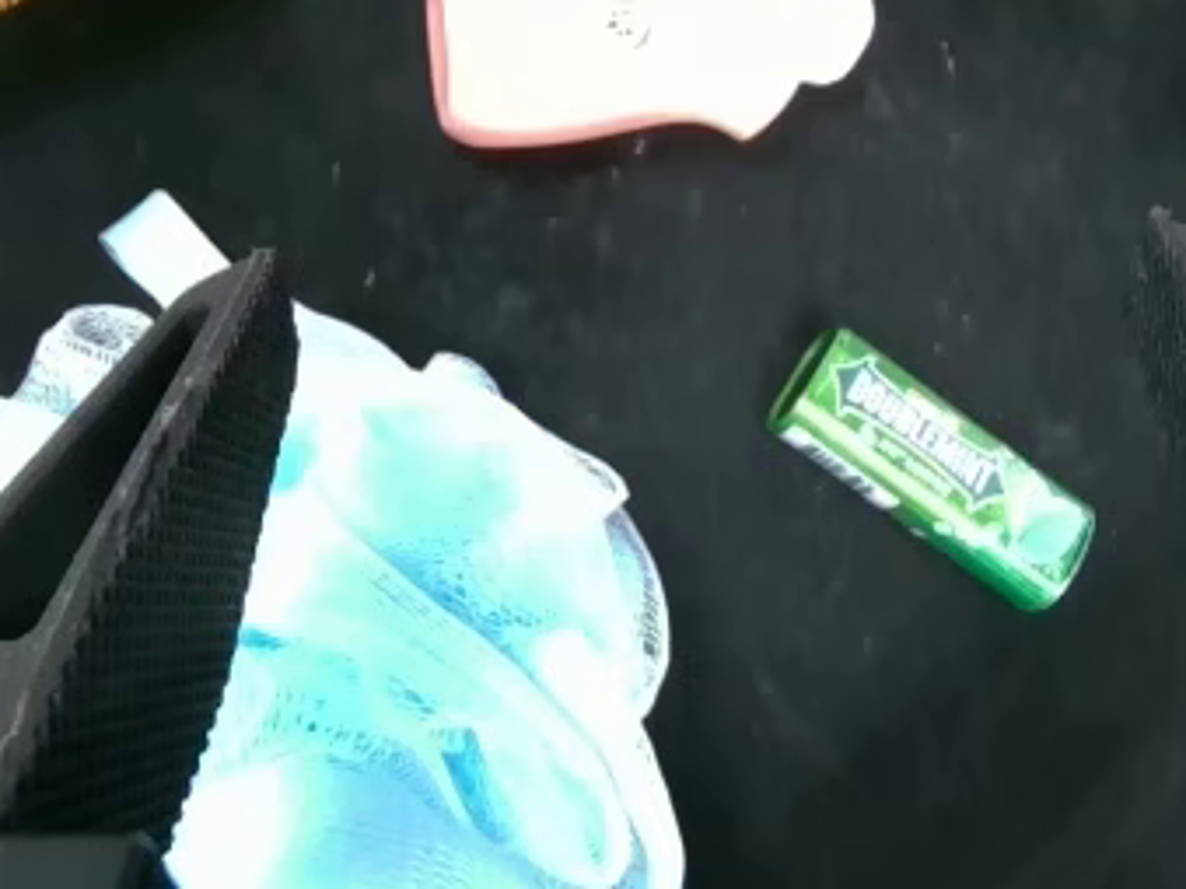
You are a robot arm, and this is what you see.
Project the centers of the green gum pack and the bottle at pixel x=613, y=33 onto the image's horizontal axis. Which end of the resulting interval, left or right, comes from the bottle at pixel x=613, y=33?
left

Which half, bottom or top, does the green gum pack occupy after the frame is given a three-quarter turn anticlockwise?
bottom

